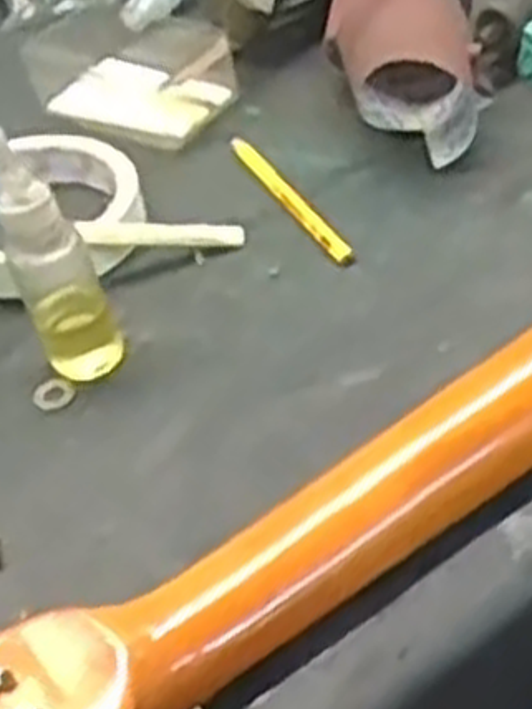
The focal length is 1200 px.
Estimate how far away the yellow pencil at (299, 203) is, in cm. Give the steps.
Opposite edges: (233, 138), (351, 264)
True size across the view: about 7.6 cm
Apparent size = sqrt((351 - 233)^2 + (264 - 138)^2) = 173 px
Distance from the camera = focal length * true size / apparent size = 1200 * 7.6 / 173 = 52.7 cm
